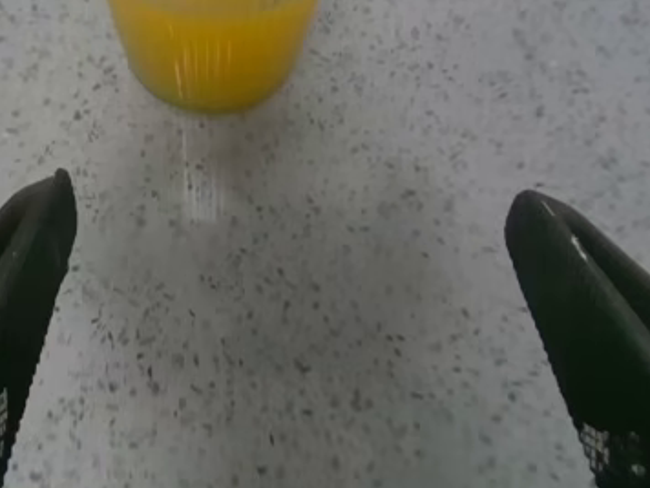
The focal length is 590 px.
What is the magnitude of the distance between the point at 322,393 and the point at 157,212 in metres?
0.086

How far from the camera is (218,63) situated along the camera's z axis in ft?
0.615

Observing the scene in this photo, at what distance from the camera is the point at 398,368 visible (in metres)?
0.211

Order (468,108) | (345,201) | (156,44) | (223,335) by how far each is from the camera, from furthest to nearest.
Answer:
1. (468,108)
2. (345,201)
3. (223,335)
4. (156,44)

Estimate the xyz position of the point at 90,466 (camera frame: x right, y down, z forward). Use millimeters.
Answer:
(-75, 71, 182)

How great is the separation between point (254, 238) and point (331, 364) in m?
0.052

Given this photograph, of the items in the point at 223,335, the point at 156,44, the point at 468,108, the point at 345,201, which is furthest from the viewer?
the point at 468,108

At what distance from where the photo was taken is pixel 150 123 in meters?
0.220

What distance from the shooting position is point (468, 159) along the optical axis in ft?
0.789

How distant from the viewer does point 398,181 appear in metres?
0.232

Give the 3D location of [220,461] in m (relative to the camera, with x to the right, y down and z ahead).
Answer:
(-0.034, 0.070, 0.191)

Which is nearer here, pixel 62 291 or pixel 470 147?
pixel 62 291

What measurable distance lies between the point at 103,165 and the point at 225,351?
0.082 metres

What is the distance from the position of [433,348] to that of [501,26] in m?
0.142

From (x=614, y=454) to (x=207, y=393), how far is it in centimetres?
13.1

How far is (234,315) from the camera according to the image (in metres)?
0.205

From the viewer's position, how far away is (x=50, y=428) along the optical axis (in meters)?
0.183

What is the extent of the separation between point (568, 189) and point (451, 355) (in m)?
0.084

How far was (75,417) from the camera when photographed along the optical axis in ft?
0.608

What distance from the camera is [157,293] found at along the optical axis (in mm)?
202

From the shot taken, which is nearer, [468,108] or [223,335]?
[223,335]

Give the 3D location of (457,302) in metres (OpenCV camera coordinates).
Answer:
(0.046, 0.021, 0.223)

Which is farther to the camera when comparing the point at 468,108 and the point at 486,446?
the point at 468,108
